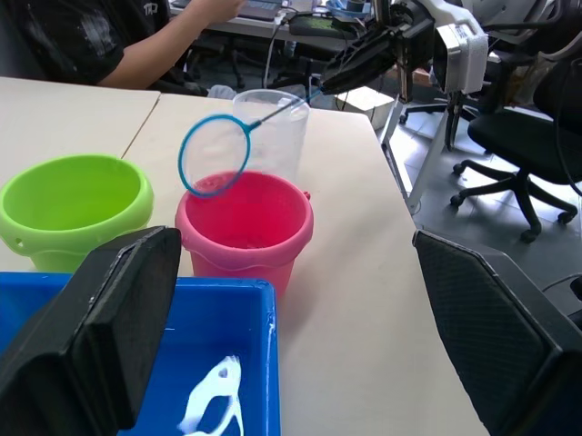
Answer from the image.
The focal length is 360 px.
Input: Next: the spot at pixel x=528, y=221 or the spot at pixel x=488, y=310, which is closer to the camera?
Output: The spot at pixel x=488, y=310.
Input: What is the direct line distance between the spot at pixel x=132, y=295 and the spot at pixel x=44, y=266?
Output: 27.4 centimeters.
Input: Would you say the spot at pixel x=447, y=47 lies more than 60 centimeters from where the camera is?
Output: No.
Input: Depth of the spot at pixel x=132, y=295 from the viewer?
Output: 6.4 centimeters.
